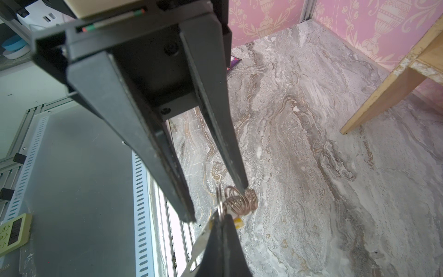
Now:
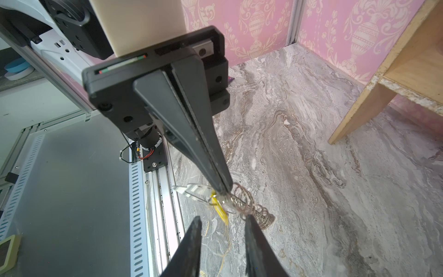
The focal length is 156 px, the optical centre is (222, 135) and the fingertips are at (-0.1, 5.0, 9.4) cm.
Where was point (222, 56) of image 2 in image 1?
[225, 24]
